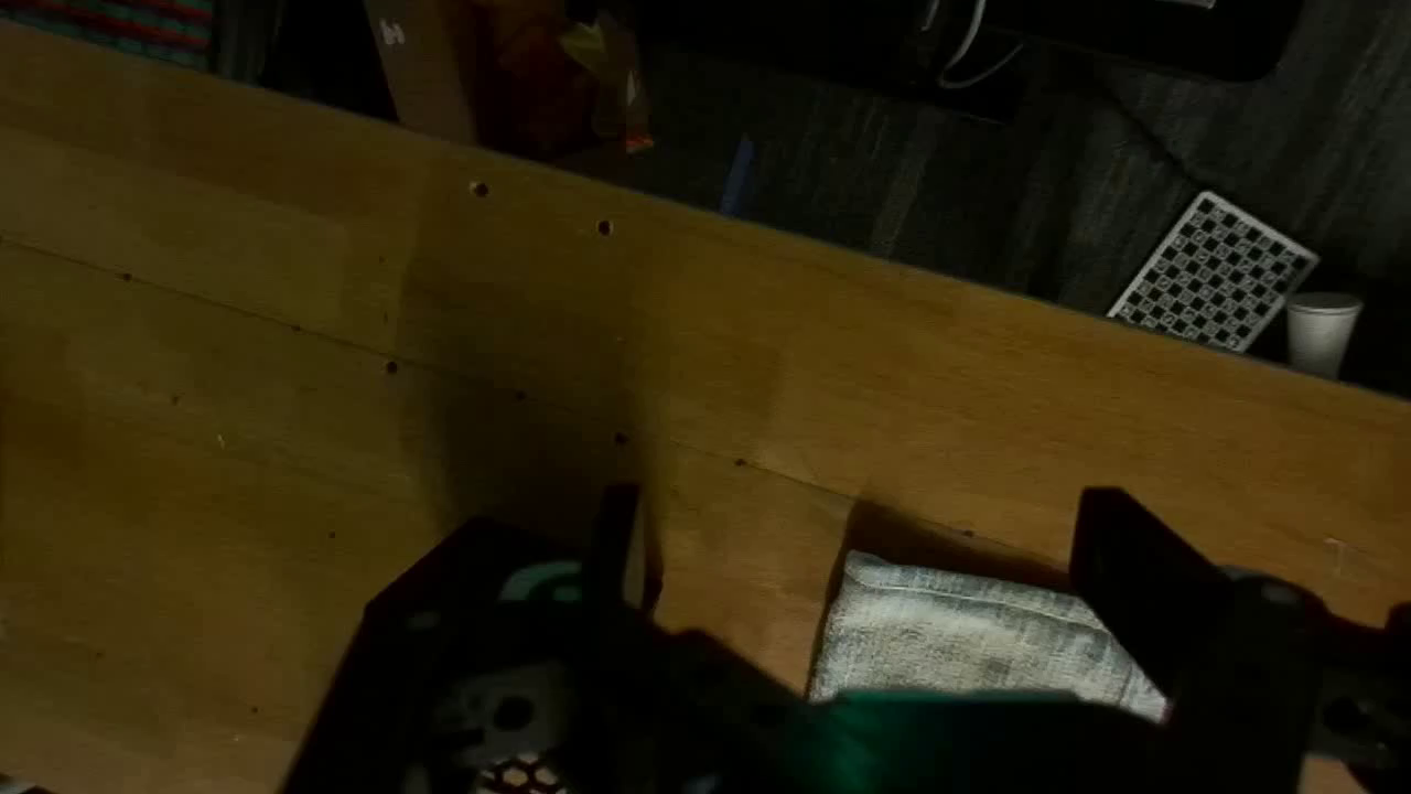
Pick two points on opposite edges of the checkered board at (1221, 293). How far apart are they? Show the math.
Actual span ≈ 20.3 cm
Opposite edges: (1158, 244), (1267, 328)
Span in pixels = √((1267 - 1158)² + (328 - 244)²) = 138 px
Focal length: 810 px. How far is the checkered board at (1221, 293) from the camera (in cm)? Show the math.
Depth = focal length · actual span / span in pixels = 810 · 20.3 / 138 = 119.2 cm
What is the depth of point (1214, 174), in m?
1.156
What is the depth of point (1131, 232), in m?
1.192
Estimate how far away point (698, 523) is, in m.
0.518
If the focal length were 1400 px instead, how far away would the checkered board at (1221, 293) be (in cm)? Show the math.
Depth = focal length · actual span / span in pixels = 1400 · 20.3 / 138 = 205.9 cm
